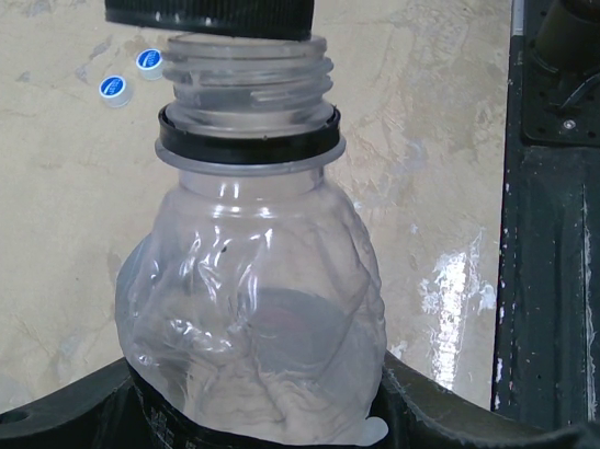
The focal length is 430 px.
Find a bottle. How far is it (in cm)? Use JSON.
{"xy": [252, 320], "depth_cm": 6.8}
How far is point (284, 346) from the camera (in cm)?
7.0
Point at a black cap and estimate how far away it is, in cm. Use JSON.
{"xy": [252, 19], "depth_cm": 5.5}
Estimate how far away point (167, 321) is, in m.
0.07
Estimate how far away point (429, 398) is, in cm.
8.7
